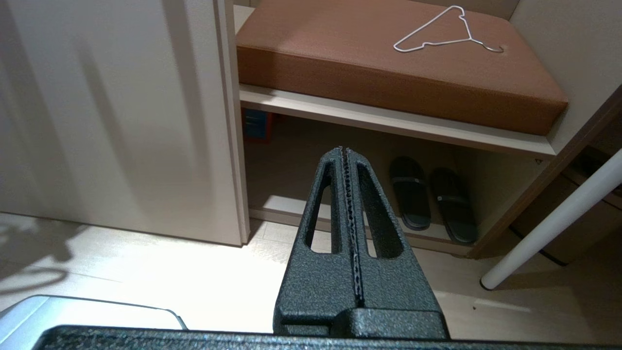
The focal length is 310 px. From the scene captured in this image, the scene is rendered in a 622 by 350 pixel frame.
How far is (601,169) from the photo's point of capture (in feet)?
1.84

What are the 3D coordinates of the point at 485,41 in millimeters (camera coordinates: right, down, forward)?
(414, -320, 736)

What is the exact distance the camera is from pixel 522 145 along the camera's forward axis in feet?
2.07

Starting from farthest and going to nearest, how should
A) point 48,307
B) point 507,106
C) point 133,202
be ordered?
point 133,202
point 507,106
point 48,307

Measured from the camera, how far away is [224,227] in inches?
32.09

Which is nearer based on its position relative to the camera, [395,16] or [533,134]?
[533,134]

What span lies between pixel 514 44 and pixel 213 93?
2.330ft

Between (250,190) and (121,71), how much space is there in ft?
1.62

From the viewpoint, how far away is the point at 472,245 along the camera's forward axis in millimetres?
871

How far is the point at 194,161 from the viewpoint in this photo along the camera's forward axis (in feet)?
2.13

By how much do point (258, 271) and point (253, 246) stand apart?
76 millimetres

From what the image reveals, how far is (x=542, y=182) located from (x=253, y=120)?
0.80 metres

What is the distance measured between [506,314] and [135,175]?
98.7cm

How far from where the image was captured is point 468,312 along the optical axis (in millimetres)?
813

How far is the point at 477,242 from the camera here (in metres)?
0.86

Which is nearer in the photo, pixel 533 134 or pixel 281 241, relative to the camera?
pixel 533 134

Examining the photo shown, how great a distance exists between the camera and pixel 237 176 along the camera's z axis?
0.68 meters

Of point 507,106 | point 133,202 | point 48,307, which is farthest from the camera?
point 133,202

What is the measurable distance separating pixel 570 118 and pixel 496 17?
43.8 centimetres

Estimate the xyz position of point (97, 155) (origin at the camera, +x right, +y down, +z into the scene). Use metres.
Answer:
(-0.458, -0.043, 0.667)

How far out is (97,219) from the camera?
84.9 cm

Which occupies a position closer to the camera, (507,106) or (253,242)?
(507,106)

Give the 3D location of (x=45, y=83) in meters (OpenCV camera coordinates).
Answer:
(-0.467, -0.161, 0.545)
